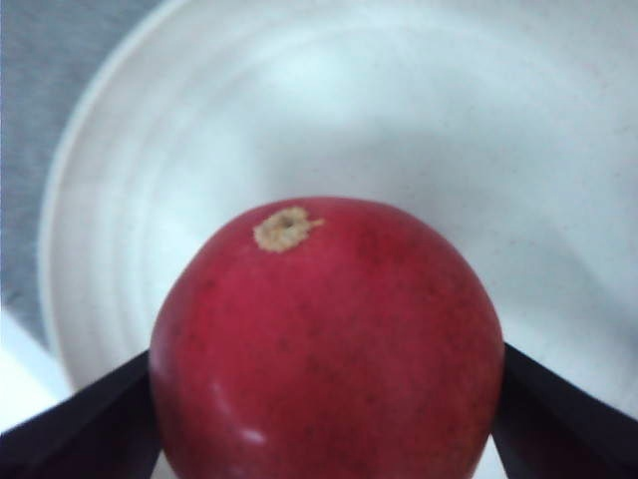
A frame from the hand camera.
Camera-wise, the spot at (541, 31) or the spot at (210, 392), which is closer?
Answer: The spot at (210, 392)
Measure the spot at (35, 69) to the spot at (541, 31), straight line. In centimeters, please.
Answer: Approximately 16.4 centimetres
Tell me the distance from the camera to the spot at (583, 66). In centimeters, please.
Answer: Approximately 12.5 centimetres
